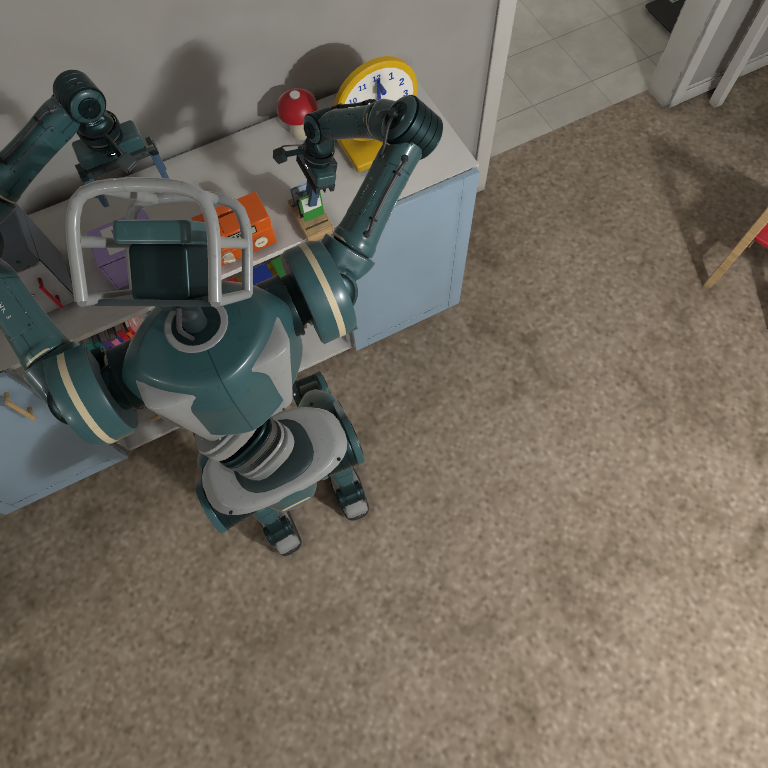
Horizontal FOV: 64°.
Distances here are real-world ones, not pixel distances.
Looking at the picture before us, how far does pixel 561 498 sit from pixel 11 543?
1.82 meters

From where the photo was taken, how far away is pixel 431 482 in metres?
2.06

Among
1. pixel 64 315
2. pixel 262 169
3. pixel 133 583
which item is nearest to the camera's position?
pixel 64 315

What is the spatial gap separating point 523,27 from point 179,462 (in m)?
2.49

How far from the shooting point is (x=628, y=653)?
6.043 ft

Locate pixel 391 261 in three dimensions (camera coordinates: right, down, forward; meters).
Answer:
(0.022, -0.360, 1.810)

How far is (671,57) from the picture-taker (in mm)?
2507

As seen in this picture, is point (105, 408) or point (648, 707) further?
point (648, 707)

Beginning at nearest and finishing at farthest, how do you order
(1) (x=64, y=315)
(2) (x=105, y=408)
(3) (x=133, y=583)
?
(2) (x=105, y=408), (1) (x=64, y=315), (3) (x=133, y=583)

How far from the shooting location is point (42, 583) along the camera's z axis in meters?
1.98

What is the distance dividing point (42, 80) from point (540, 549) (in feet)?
6.05

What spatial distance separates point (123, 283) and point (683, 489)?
1807 mm

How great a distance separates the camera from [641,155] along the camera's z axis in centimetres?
256.8

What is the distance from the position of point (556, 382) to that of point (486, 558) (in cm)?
67.0

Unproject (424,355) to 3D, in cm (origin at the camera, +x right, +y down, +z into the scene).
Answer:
(14.8, -10.4, 224.5)

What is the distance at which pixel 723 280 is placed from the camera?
232.4 centimetres

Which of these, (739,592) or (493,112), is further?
(493,112)

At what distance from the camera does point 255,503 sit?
1222 millimetres

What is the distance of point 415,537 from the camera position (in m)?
1.99

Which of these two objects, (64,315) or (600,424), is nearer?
(64,315)

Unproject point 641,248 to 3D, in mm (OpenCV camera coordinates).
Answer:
(1001, -527, 2391)

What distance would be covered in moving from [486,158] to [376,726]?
1.99 metres

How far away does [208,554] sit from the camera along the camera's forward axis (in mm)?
1996
